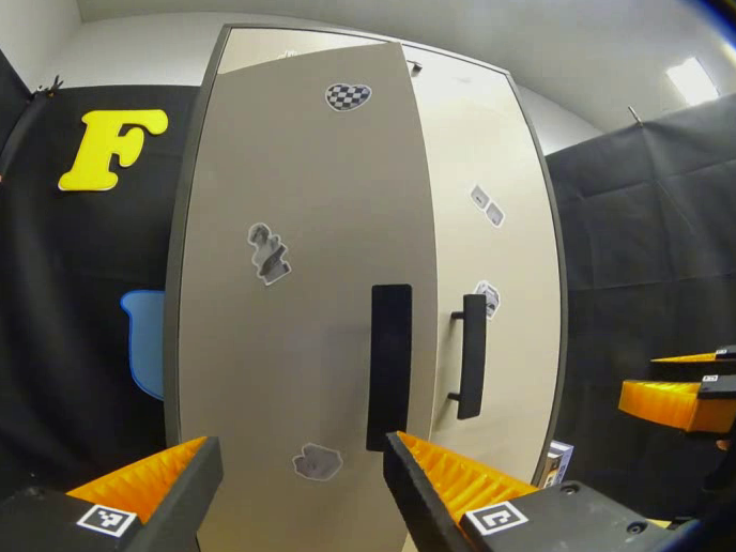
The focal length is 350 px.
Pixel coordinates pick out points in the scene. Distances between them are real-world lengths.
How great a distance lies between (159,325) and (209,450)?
778 mm

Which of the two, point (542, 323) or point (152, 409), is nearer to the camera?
point (542, 323)

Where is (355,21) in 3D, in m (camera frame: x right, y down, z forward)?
(0.032, -1.753, 1.548)

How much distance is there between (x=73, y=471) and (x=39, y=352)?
0.407 m

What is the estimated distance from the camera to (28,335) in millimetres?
536

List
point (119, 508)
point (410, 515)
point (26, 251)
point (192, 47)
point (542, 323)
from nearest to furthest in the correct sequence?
point (119, 508) < point (410, 515) < point (542, 323) < point (26, 251) < point (192, 47)

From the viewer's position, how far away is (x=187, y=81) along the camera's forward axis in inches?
37.83

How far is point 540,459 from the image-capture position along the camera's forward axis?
1.378 ft

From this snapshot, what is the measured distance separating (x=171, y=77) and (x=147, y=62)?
17.7 centimetres

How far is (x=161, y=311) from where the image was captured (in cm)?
75.1

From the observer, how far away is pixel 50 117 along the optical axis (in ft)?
2.003

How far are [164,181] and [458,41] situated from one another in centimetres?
201.3

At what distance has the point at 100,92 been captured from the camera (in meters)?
0.719

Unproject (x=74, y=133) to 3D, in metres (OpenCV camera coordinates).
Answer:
(-0.855, -0.512, 0.661)

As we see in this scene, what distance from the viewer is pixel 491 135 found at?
1.591ft

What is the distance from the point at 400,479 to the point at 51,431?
1000 mm

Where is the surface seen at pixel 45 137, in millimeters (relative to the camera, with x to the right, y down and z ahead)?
(-937, -498, 599)

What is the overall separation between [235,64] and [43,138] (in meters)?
0.796

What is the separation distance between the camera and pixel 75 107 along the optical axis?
0.666m

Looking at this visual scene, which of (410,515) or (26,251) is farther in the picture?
(26,251)

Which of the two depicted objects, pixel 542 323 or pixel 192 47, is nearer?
pixel 542 323

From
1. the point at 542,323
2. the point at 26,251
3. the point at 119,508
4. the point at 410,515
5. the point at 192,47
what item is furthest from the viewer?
the point at 192,47

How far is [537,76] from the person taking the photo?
70.00 inches
